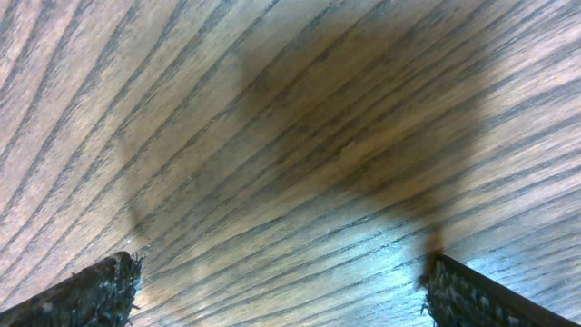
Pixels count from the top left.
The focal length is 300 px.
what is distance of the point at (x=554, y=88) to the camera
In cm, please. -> Around 7.1 centimetres
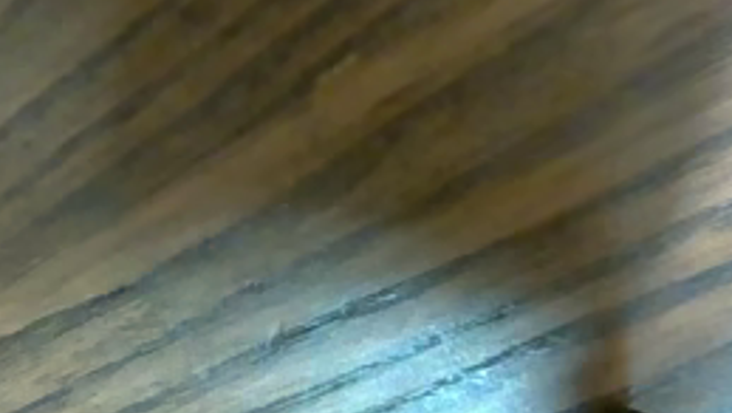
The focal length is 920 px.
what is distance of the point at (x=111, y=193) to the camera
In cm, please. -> Around 9.0 centimetres
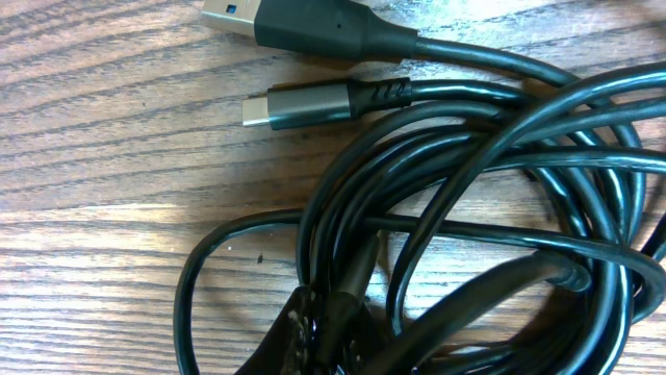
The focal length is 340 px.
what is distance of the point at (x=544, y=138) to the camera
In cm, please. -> Around 8.0 centimetres
